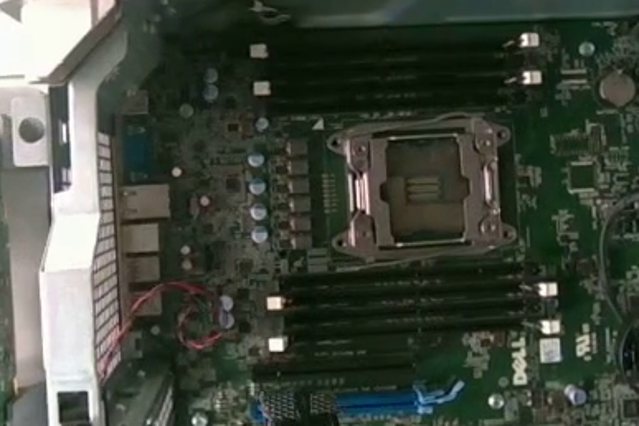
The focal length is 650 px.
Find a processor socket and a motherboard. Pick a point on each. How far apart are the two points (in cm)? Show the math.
Processor socket: at (423, 198), depth ~ 36.0 cm
Motherboard: at (364, 208), depth ~ 35.6 cm
Difference in the image plane ~ 3.4 cm
Depth difference = 36.0 - 35.6 = 0.4 cm
Total distance = sqrt(difference in the image plane**2 + depth difference**2) = sqrt(3.4**2 + 0.4**2) = 3.4 cm
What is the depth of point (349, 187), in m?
0.359
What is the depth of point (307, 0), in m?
0.317
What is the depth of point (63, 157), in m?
0.226
